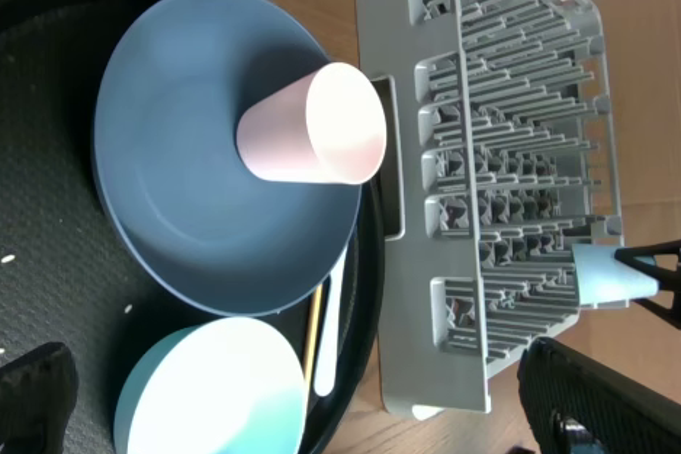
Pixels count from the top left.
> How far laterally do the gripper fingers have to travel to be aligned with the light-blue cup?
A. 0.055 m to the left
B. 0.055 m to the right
A. 0.055 m to the left
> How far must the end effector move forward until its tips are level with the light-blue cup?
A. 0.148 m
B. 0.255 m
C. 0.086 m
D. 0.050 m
A. 0.148 m
